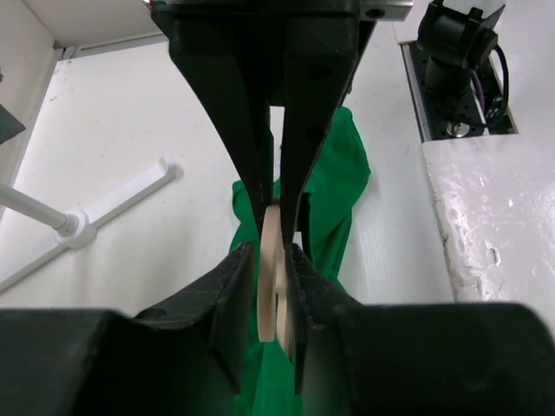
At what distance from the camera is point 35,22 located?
716 mm

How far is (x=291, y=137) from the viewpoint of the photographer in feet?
0.444

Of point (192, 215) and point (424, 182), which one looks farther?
point (192, 215)

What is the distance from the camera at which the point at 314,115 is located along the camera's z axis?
4.91 inches

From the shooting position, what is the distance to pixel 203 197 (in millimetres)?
522

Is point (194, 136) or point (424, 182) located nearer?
point (424, 182)

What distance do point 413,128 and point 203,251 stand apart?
36.0 cm

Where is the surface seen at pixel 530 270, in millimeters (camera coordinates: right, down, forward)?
(299, 69, 401)

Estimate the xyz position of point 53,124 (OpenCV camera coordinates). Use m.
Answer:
(-0.437, -0.170, 0.647)

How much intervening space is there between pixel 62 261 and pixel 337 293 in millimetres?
558

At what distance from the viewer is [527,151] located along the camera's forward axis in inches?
18.18

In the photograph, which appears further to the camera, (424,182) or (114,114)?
(114,114)

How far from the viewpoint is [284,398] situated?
0.362 metres

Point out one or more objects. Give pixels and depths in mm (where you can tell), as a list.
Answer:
- t-shirt (334, 191): 440 mm
- hanger (270, 295)

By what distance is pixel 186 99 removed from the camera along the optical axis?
2.006 feet

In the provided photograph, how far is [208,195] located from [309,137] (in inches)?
15.95

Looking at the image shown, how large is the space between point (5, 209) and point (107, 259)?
243 millimetres

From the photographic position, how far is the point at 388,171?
19.19 inches
